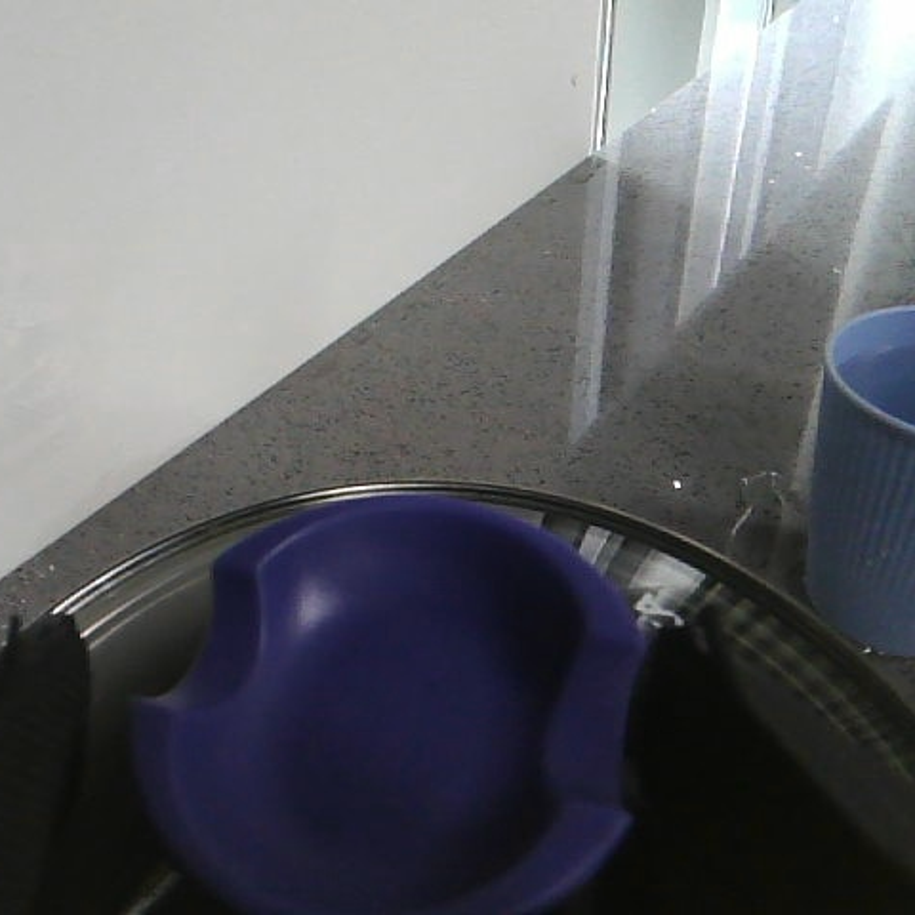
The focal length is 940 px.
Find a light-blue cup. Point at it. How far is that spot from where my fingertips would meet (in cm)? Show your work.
Where the fingertips would meet: at (367, 686), depth ≈ 11.6 cm
Light-blue cup: at (893, 561), depth ≈ 31.8 cm
Forward = object depth − fingertip depth = 31.8 − 11.6 = 20.2 cm
Right of the fingertips ≈ 17.5 cm
Down from the fingertips ≈ 1.4 cm
Distance = √(forward² + right² + down²) = √(20.2² + 17.5² + 1.4²) = 26.8 cm
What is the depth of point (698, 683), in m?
0.10
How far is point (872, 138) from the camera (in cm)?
74.3
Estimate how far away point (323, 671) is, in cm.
12.0
